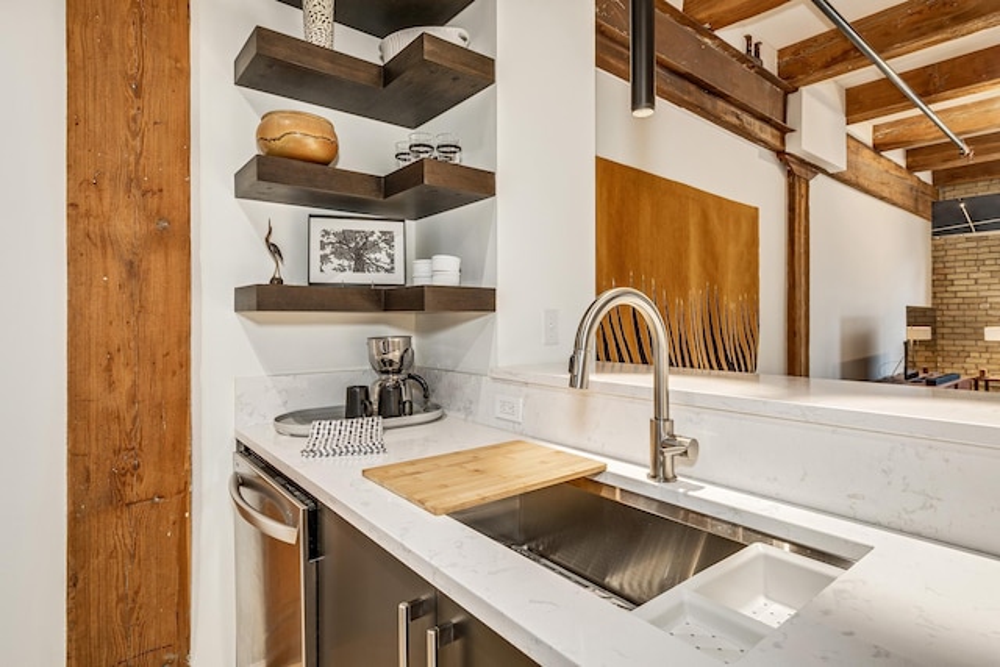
The espresso coffee maker length? Measure in meters. Digits only. -> 0.19
Now find how far the espresso coffee maker at (394,377) is from the patterned dish towel at (346,438). Measure in meters. Digits only. -> 0.28
camera to the stainless steel sink distance pls
Measure in meters. Digits only. -> 1.12
